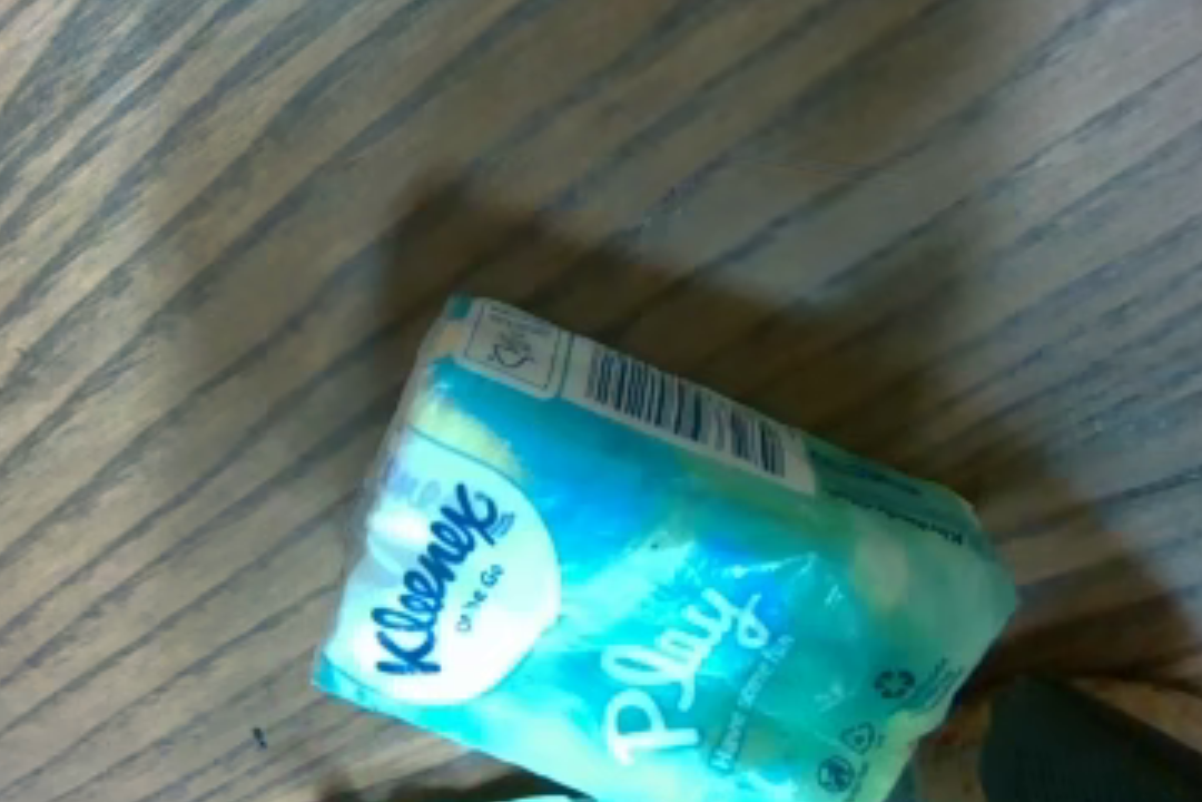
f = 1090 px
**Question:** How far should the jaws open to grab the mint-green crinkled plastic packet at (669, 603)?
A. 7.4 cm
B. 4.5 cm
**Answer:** A

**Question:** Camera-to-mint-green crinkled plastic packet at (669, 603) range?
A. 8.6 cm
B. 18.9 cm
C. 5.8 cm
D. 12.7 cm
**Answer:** D

